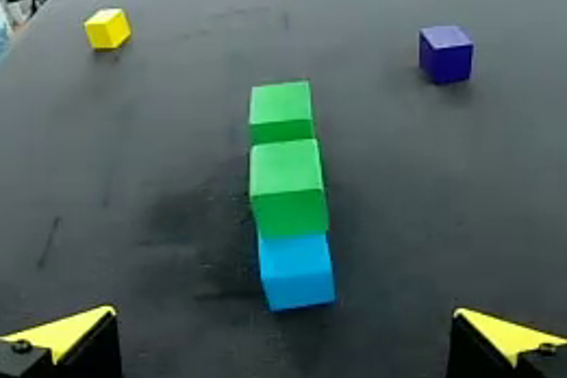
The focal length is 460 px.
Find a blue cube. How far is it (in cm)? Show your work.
Location: (296, 268)
Edges: (261, 274), (332, 264)
Span in pixels = √((332 − 261)² + (274 − 264)²) = 72 px
Actual span ≈ 3.0 cm
Depth = focal length × actual span / span in pixels = 460 × 3.0 / 72 = 19.2 cm
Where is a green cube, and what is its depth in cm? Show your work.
Location: (287, 198)
Edges: (281, 142), (292, 234)
Span in pixels = √((292 − 281)² + (234 − 142)²) = 93 px
Actual span ≈ 4.1 cm
Depth = focal length × actual span / span in pixels = 460 × 4.1 / 93 = 20.3 cm
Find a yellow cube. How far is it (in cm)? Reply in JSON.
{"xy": [109, 29], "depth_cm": 41.5}
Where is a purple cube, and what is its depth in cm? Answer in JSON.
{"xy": [446, 51], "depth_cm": 29.7}
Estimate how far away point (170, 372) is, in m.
0.189
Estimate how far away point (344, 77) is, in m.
0.336
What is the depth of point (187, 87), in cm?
35.6
